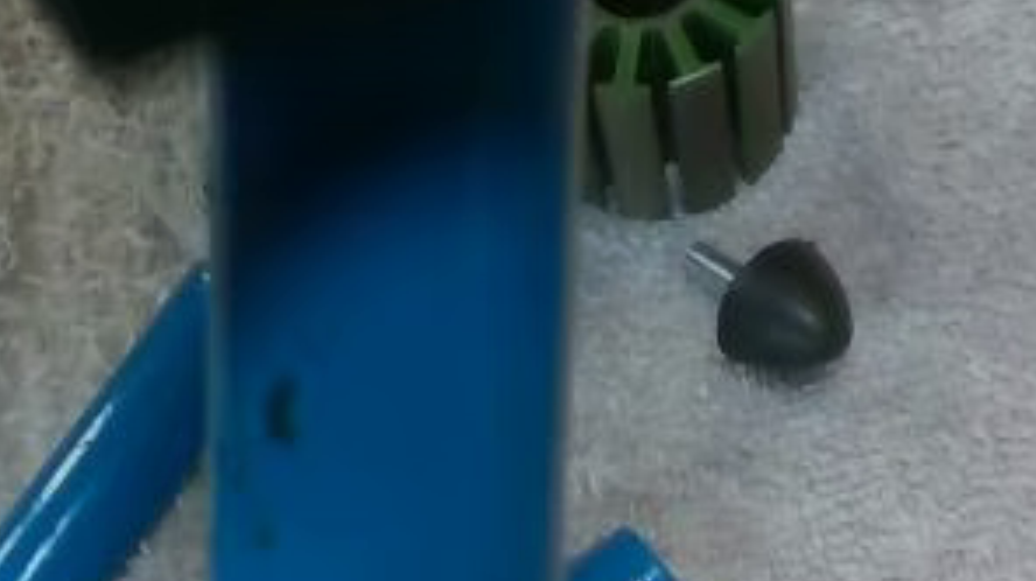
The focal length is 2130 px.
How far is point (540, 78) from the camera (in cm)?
8.4
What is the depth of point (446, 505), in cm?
8.5
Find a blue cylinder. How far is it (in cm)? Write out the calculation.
Position in the image: (397, 134)
Opposite edges: (216, 552), (552, 563)
Apparent size = √((552 - 216)² + (563 - 552)²) = 336 px
Actual size ≈ 1.4 cm
Depth = focal length · actual size / apparent size = 2130 · 1.4 / 336 = 8.9 cm
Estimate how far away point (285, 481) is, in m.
0.09
